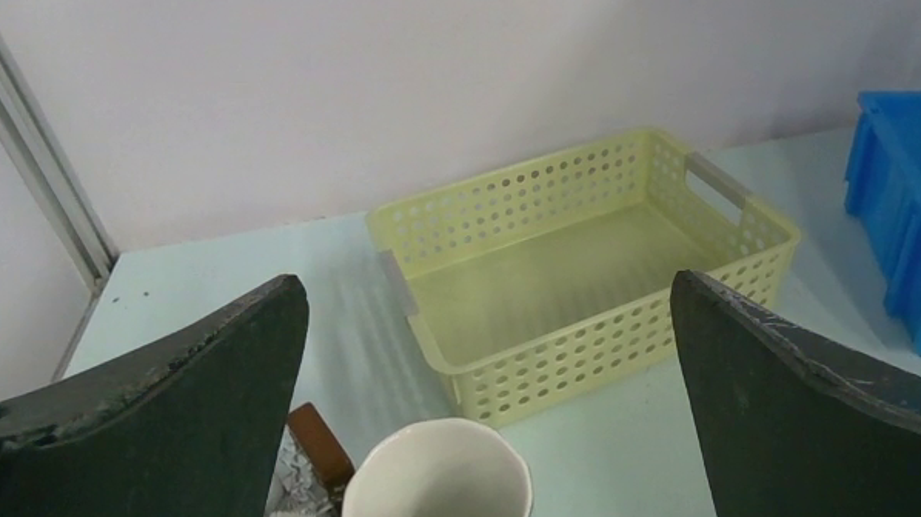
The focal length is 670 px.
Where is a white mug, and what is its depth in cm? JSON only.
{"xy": [441, 488], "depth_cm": 32.6}
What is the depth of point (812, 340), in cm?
10.0
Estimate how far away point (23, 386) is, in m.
0.585
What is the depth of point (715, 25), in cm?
69.3
